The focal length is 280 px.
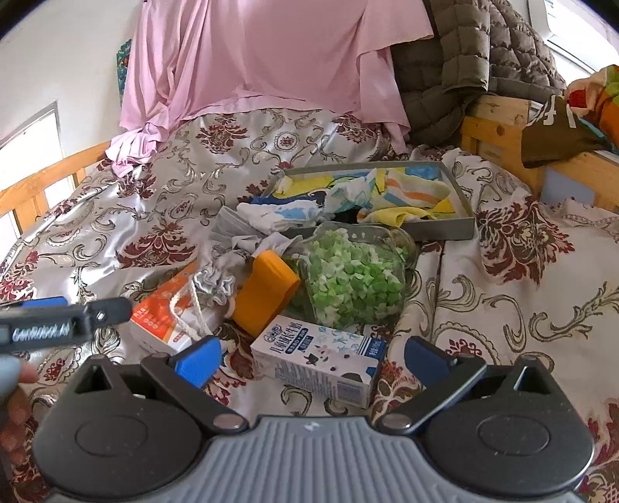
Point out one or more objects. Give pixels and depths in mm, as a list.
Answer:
- small blue-and-white carton [318, 358]: 231 mm
- grey tray [445, 228]: 362 mm
- orange block [267, 292]: 266 mm
- brown quilted jacket [472, 57]: 456 mm
- pink sheet [271, 57]: 852 mm

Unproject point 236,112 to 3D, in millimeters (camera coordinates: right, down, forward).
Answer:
(-230, -466, 740)

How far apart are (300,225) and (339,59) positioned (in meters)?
0.86

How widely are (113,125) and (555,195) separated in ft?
5.40

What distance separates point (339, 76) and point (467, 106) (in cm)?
51.6

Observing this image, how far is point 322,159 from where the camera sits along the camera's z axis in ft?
2.11

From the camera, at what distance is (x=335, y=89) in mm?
920

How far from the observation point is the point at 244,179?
1.992ft

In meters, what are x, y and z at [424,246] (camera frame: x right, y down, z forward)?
(0.147, -0.029, 0.363)

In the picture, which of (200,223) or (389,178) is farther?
(200,223)

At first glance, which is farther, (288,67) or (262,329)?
(288,67)

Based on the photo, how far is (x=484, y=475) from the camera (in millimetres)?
35

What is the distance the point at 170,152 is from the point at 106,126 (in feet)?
2.66

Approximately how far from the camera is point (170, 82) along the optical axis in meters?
0.87

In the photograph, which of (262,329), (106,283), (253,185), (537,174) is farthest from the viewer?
(253,185)

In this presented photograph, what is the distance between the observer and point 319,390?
0.23 metres

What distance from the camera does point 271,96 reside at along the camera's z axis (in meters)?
0.79

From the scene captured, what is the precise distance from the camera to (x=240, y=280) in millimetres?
281
